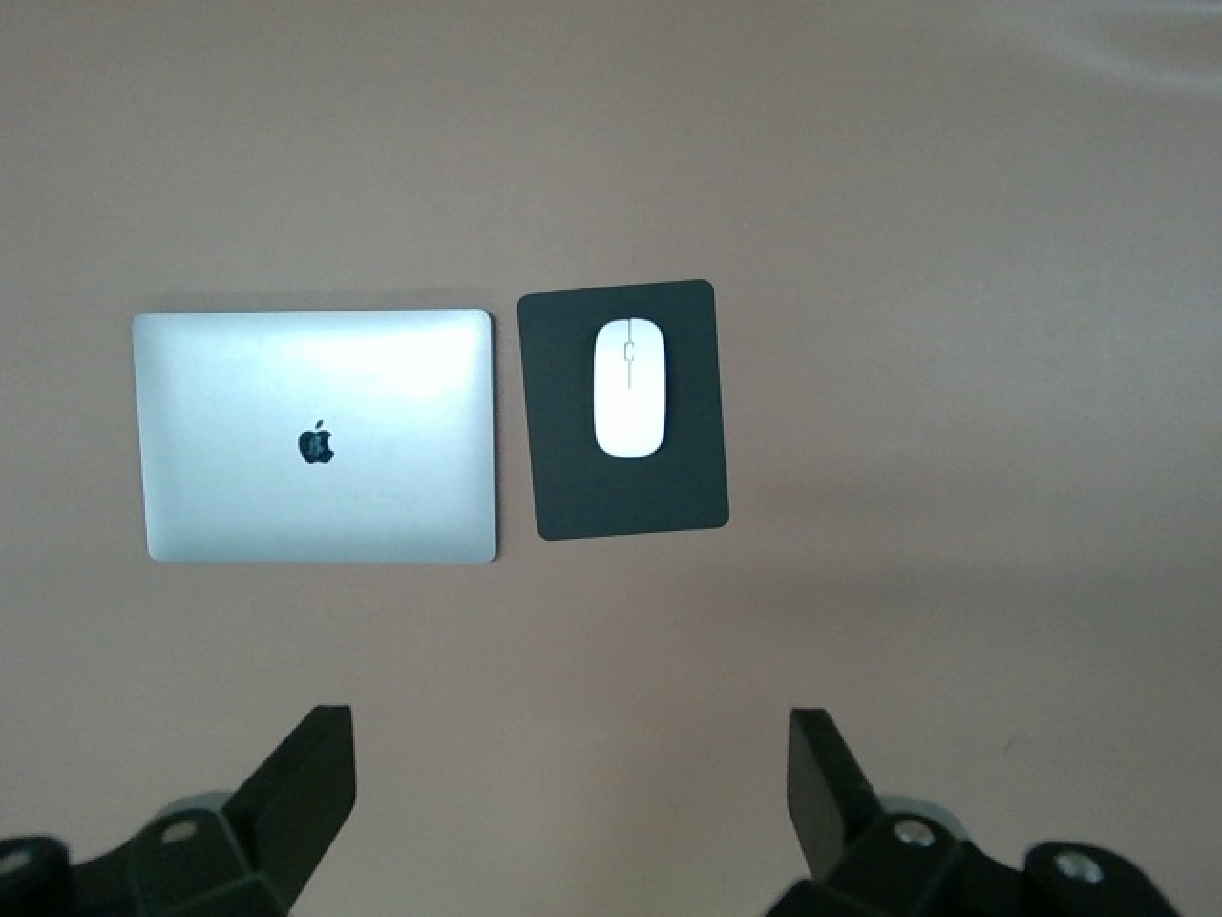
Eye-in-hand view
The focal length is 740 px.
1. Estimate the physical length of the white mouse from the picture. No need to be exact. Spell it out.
Eleven centimetres
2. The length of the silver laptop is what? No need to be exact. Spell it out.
Thirty-one centimetres
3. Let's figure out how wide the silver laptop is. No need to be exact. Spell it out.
Twenty-one centimetres
